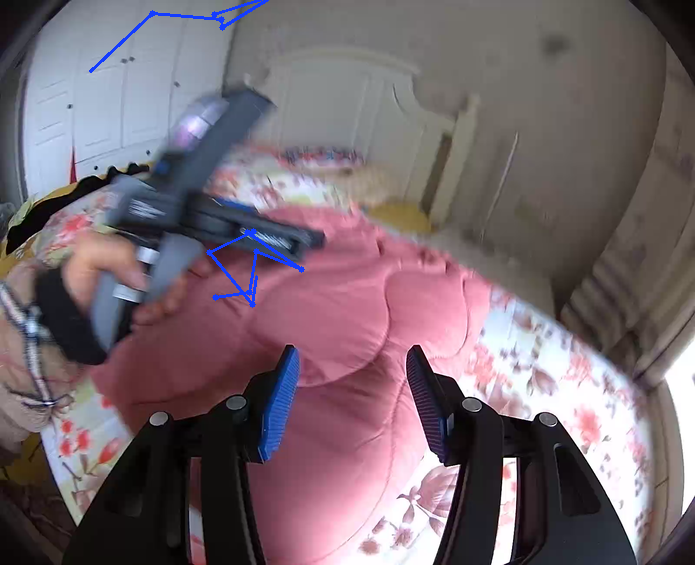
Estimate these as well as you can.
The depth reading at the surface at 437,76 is 825 mm.
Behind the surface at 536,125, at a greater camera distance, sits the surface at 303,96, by 525 mm.
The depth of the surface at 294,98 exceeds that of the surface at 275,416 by 1181 mm.
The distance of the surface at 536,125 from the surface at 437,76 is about 459 mm.
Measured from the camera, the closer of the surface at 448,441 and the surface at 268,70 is the surface at 448,441.
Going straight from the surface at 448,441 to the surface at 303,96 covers 1641 mm.
